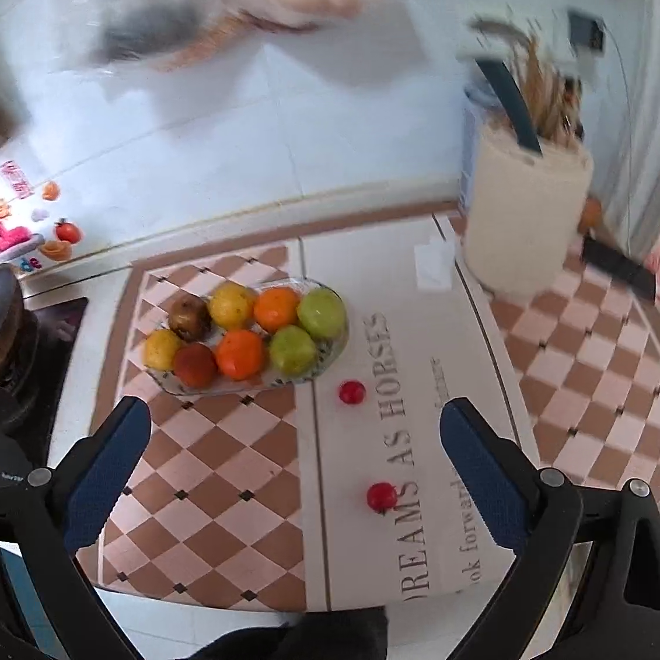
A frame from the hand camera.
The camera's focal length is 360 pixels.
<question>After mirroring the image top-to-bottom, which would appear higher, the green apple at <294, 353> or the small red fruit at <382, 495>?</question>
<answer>the small red fruit</answer>
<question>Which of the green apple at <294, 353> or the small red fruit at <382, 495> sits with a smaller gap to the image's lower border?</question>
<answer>the small red fruit</answer>
